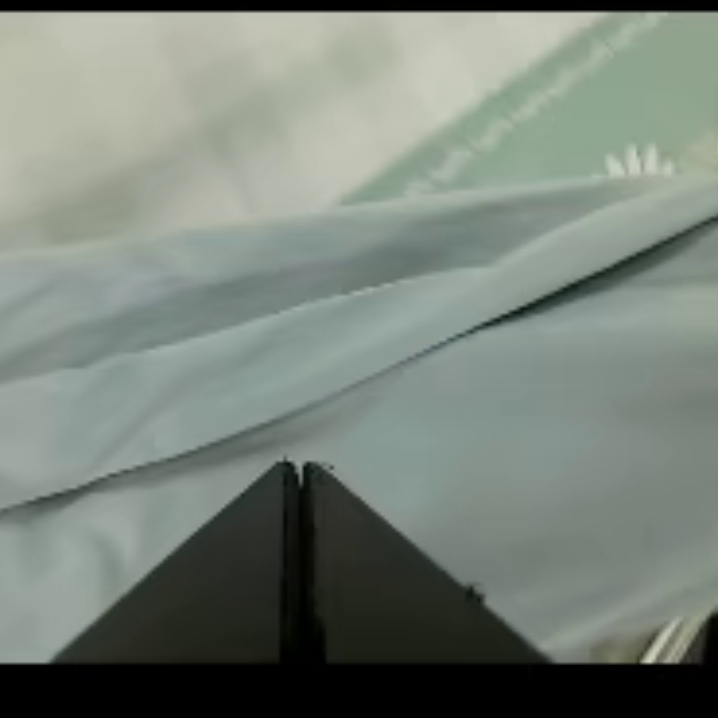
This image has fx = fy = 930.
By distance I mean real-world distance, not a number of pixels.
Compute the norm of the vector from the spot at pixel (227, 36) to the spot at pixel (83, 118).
about 7.9 cm
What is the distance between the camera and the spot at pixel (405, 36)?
about 45.0 cm
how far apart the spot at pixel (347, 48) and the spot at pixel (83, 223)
about 16.0 cm
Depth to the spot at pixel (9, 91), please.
about 32.3 cm
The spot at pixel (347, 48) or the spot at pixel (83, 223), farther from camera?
the spot at pixel (347, 48)
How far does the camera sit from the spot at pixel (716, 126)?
about 62.4 cm
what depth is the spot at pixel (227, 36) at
about 38.5 cm
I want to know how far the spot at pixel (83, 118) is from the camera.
about 34.1 cm
